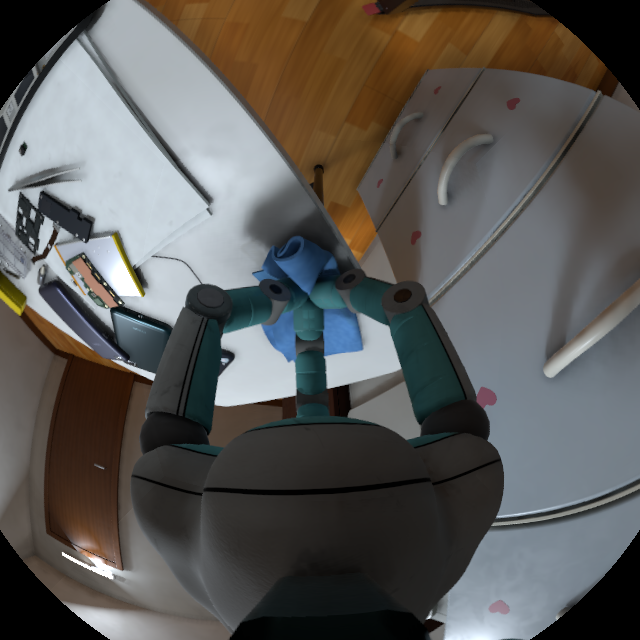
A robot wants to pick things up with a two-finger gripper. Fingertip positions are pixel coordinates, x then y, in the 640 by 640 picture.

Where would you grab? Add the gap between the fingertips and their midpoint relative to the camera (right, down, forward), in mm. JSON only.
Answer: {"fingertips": [[37, 161], [45, 197]], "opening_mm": 29, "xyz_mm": [-185, -93, 46]}

